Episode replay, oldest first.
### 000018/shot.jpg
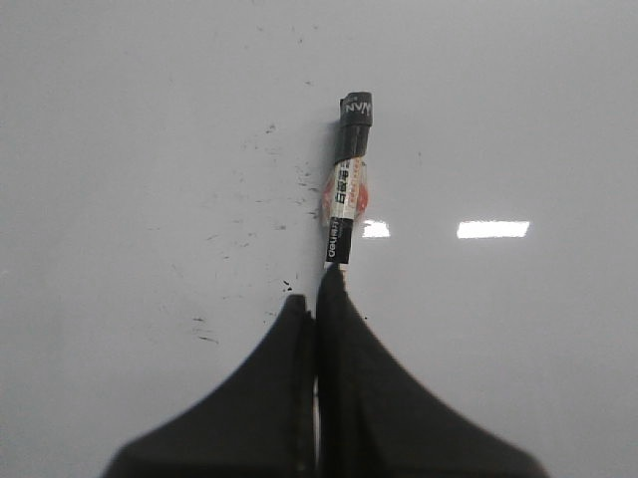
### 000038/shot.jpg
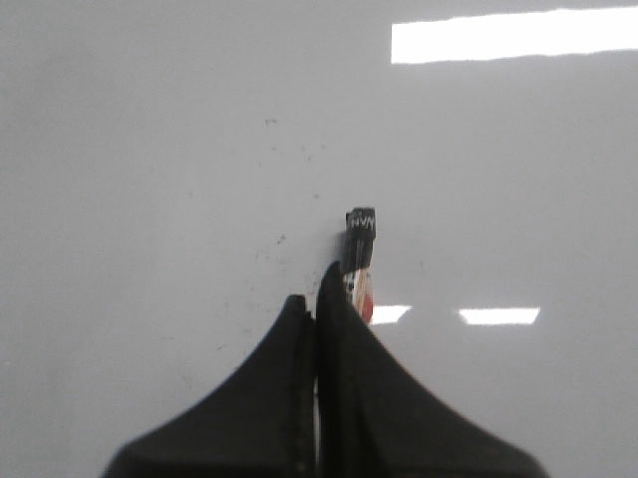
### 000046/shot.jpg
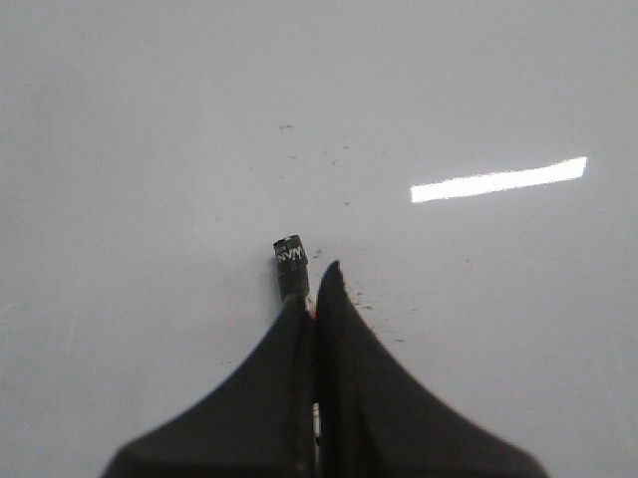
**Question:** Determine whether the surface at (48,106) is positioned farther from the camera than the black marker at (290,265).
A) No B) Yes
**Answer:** B)

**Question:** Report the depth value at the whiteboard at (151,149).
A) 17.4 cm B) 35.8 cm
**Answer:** B)

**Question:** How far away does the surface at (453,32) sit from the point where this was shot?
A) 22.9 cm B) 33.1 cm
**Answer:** B)

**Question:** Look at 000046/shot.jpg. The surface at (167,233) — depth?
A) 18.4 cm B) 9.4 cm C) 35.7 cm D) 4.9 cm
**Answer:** C)

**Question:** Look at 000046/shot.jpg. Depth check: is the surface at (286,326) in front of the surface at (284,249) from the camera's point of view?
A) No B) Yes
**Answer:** B)

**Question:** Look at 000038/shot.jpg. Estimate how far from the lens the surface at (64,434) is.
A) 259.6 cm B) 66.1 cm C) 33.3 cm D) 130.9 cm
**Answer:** C)

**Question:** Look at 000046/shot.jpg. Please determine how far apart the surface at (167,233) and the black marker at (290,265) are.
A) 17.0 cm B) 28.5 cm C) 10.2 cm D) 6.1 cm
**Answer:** C)

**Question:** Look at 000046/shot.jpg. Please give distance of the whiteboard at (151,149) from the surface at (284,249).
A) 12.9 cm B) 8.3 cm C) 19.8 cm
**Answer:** A)

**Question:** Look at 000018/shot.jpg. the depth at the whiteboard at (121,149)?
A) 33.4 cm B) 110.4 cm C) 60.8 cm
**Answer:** A)

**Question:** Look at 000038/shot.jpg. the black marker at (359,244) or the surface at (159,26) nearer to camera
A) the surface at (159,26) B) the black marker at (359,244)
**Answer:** B)

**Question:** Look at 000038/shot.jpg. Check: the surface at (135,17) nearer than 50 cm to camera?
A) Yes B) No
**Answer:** A)

